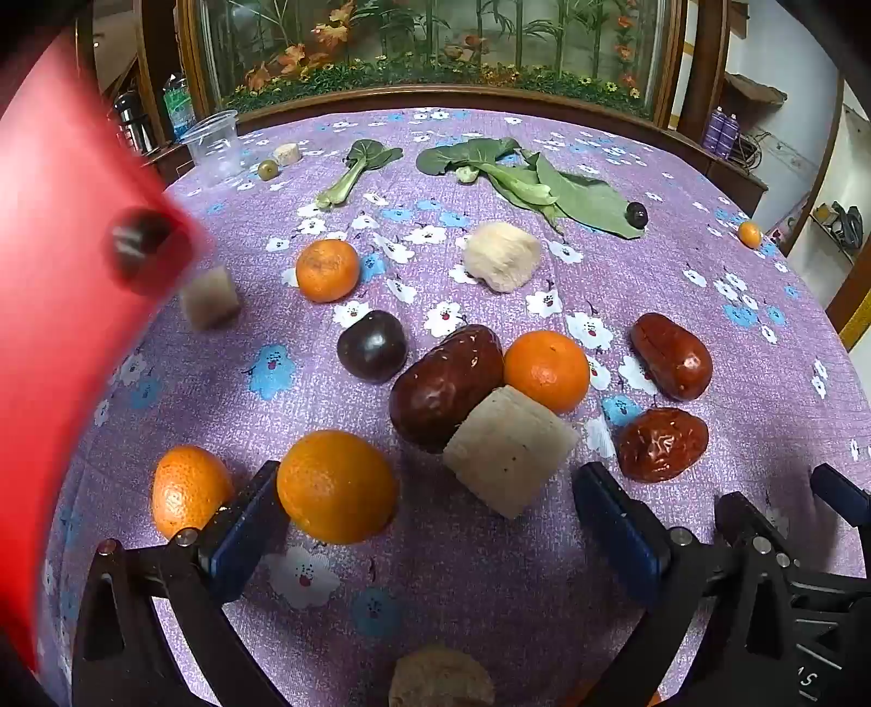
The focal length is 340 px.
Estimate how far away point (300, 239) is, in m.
0.203
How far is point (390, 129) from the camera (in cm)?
36.7
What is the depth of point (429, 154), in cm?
27.8
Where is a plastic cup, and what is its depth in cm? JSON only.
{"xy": [215, 144], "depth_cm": 26.7}
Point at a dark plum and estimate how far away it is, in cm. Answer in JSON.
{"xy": [637, 214], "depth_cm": 21.6}
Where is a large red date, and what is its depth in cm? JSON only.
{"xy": [444, 386], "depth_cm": 10.4}
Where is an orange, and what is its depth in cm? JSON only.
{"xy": [338, 487], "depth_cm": 8.0}
